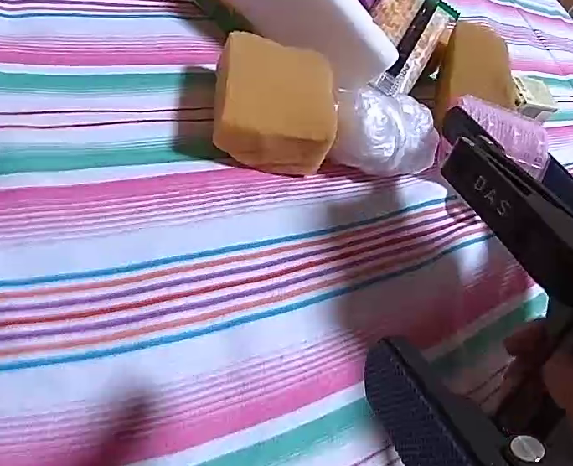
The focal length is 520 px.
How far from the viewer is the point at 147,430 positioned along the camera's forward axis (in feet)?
0.54

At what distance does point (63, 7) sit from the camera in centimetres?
23.9

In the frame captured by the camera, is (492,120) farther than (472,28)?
No

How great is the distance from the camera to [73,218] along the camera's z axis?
187 millimetres

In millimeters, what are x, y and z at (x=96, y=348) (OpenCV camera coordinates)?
(-65, 42, 169)

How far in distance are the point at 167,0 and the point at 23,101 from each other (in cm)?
12.8

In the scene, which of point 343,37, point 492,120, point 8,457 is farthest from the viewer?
point 492,120

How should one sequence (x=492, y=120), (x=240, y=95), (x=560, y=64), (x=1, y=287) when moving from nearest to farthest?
(x=1, y=287), (x=240, y=95), (x=492, y=120), (x=560, y=64)

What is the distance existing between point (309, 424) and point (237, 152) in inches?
4.72

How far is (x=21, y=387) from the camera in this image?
0.15 meters

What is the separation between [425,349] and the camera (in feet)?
0.78

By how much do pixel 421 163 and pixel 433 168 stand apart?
0.04 meters

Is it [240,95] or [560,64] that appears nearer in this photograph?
[240,95]

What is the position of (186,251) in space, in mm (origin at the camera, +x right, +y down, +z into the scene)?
(-40, 7, 204)

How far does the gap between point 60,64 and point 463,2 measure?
0.44m

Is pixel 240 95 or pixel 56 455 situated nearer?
pixel 56 455

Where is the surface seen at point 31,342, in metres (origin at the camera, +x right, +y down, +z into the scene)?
(-0.086, 0.040, 0.159)

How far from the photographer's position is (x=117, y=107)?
223 mm

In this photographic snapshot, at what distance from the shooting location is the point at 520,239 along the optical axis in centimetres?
18.8

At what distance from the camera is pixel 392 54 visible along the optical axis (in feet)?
0.83

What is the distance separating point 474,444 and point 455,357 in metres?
0.17

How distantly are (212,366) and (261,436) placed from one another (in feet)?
0.11

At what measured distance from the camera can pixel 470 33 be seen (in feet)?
1.05
